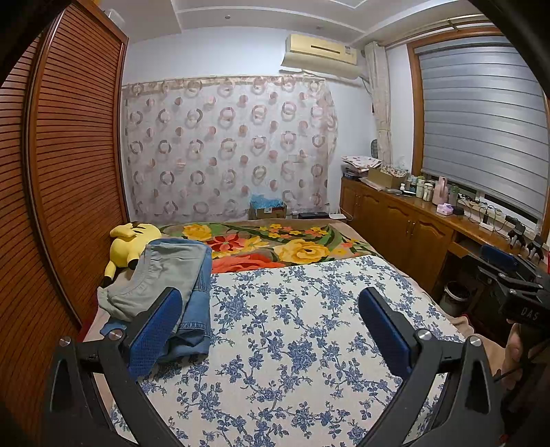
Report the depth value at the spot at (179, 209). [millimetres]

2008 millimetres.

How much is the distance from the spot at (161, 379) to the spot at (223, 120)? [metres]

2.033 metres.

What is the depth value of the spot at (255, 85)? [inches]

67.3 inches.

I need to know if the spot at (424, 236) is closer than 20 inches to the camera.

No.

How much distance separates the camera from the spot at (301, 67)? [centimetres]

166.2 centimetres.

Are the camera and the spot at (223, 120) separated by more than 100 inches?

No.

